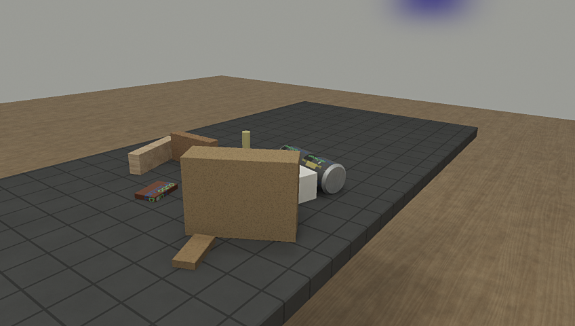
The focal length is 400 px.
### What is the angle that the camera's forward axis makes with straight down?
71°

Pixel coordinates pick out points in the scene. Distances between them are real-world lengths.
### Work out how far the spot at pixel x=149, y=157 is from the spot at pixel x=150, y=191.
13 centimeters

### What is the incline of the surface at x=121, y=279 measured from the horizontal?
0°

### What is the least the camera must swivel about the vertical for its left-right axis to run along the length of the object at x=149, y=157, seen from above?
72°

